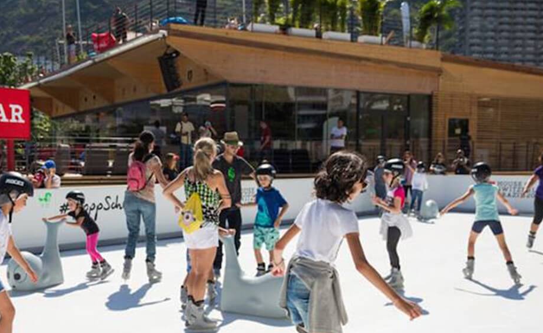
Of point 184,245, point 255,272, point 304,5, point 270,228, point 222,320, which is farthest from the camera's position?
point 304,5

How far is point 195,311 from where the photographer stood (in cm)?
587

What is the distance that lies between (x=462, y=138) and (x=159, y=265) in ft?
68.1

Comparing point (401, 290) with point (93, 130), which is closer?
point (401, 290)

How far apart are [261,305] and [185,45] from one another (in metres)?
14.4

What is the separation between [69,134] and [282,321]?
37.4 meters

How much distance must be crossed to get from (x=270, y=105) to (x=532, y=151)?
582 inches

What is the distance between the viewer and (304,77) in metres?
22.7

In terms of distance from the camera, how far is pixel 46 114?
37347 mm

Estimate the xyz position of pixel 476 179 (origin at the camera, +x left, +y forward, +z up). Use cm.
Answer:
(-302, 919, -20)

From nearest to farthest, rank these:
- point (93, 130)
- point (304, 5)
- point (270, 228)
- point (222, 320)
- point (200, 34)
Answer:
point (222, 320) < point (270, 228) < point (200, 34) < point (304, 5) < point (93, 130)

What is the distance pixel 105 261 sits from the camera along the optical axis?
8800 millimetres

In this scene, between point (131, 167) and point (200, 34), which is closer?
point (131, 167)

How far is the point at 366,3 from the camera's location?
82.9 feet

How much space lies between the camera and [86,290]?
792 centimetres

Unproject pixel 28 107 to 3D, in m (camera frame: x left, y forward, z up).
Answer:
(6.01, 14.05, 1.48)

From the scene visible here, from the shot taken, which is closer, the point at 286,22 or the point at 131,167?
the point at 131,167

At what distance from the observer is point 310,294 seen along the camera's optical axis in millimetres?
3403

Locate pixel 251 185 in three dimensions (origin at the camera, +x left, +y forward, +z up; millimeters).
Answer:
(581, 16468, -521)

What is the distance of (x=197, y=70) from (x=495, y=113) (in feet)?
48.8

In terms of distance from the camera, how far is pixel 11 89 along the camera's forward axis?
1352 cm

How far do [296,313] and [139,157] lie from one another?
16.6 ft

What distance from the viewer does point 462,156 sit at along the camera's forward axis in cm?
2487
